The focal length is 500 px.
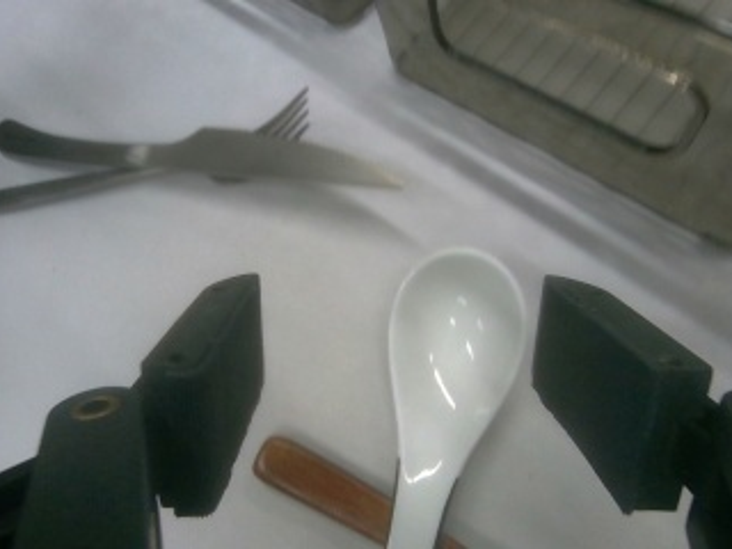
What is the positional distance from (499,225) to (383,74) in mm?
87

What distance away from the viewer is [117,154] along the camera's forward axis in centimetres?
22.2

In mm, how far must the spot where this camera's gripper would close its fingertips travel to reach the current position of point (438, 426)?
57

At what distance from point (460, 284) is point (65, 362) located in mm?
168

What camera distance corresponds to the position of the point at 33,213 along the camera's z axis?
0.238 m

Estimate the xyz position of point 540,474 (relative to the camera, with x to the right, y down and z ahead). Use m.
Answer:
(0.053, 0.061, 0.152)

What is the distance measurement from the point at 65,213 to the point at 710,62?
0.252 meters

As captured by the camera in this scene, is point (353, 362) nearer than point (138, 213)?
Yes

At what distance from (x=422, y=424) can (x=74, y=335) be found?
0.507 ft

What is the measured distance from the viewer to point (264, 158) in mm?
190

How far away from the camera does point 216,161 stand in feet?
0.656

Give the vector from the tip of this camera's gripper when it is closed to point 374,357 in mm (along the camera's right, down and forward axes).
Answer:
(-3, 23, 64)

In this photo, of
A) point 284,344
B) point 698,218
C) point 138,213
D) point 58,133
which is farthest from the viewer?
point 58,133

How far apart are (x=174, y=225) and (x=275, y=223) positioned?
0.157 feet

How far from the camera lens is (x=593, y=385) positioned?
8.1 cm

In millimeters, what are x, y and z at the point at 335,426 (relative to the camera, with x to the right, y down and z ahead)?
(-11, 53, 171)

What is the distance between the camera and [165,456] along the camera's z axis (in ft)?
0.225

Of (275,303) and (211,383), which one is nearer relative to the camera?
(211,383)

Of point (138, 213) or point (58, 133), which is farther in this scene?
point (58, 133)

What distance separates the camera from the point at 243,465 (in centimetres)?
17.4

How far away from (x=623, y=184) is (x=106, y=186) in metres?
0.218

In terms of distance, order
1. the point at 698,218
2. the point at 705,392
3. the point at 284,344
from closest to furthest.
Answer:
the point at 705,392
the point at 698,218
the point at 284,344

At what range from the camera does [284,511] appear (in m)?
0.166

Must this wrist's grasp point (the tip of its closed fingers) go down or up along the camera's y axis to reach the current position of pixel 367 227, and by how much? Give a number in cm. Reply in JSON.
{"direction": "up", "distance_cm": 2.5}

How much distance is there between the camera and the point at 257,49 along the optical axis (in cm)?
23.8

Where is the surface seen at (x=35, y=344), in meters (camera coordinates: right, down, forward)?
(-0.145, 0.031, 0.213)

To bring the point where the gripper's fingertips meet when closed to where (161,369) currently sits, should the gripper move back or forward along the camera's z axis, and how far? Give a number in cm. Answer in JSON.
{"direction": "back", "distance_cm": 4.6}
